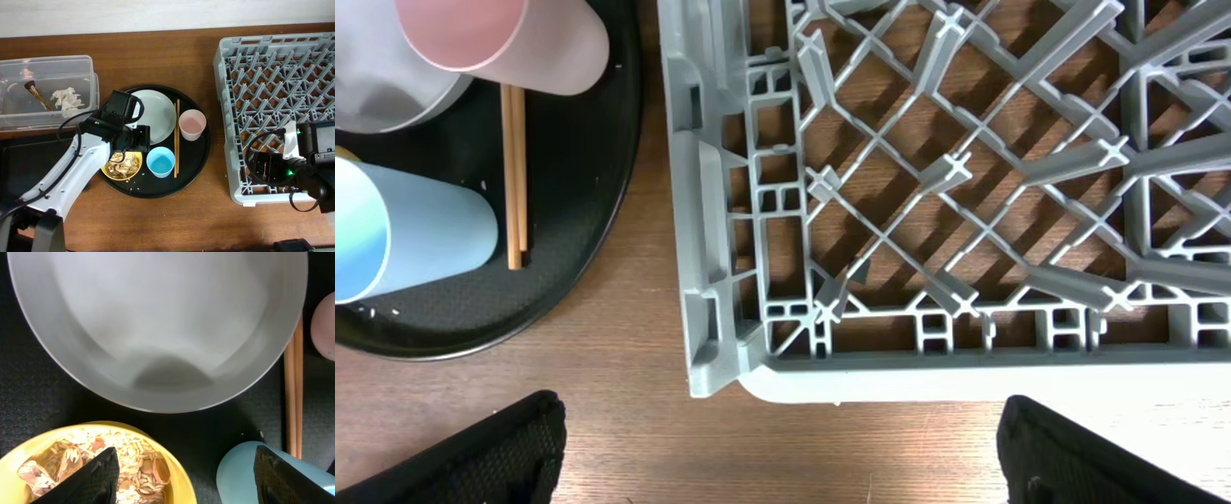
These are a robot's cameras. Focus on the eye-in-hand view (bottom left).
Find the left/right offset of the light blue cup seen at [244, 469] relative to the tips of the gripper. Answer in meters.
Close to 0.039 meters right.
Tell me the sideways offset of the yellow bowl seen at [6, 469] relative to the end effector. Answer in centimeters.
Looks like 9.3 centimeters left.
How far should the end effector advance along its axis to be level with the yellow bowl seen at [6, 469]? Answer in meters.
0.012 meters forward.
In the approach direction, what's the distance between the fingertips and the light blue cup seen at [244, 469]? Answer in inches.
The light blue cup seen at [244, 469]: 1.5 inches.
